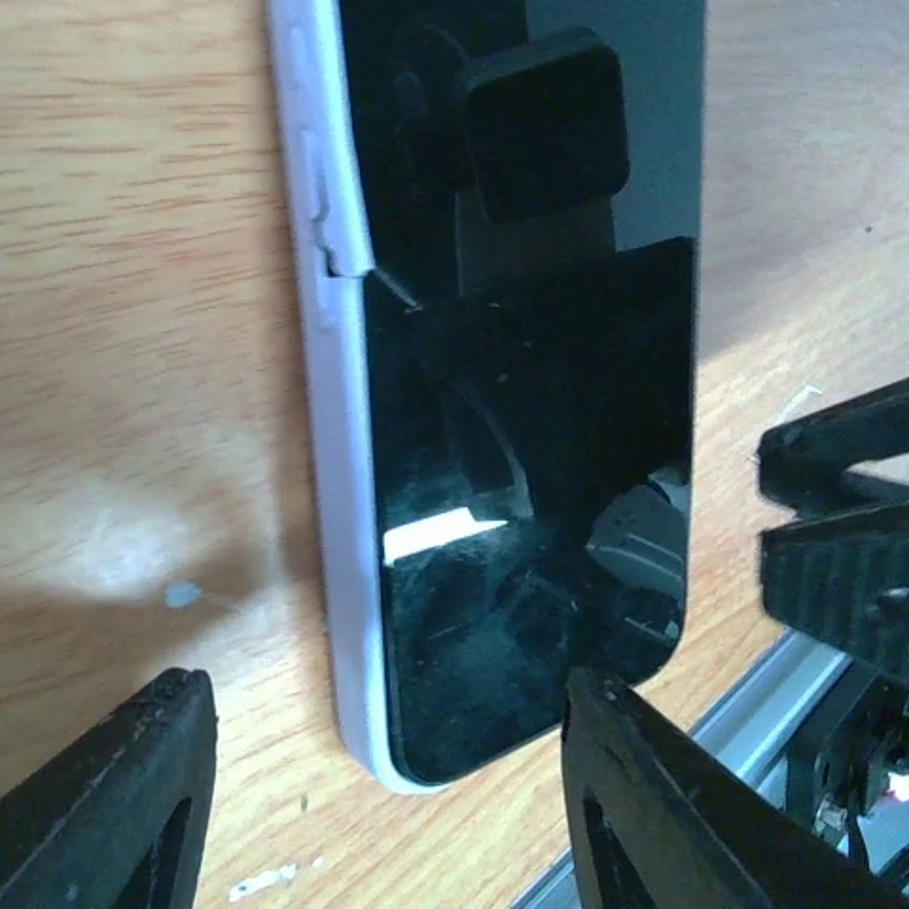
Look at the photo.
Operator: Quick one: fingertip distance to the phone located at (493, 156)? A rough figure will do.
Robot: 8 centimeters
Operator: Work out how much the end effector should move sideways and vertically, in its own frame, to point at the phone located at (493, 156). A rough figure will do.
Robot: 1 centimeter right, 6 centimeters up
